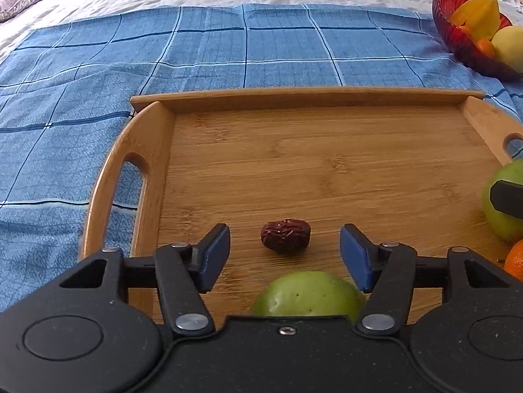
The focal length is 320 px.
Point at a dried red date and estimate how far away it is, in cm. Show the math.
Location: (285, 236)
Edge pixels: (260, 236), (310, 236)
Size in pixels = 310 - 260 = 50 px
Physical size ~ 2.8 cm
Distance = focal length * physical size / size in pixels = 320 * 2.8 / 50 = 17.9 cm
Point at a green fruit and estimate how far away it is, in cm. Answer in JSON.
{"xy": [310, 296], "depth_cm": 11.1}
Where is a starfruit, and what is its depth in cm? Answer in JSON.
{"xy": [478, 16], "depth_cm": 42.7}
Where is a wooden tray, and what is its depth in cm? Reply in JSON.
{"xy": [331, 157], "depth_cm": 24.8}
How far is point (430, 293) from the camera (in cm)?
16.2
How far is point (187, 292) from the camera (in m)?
0.071
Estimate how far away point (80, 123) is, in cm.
27.0
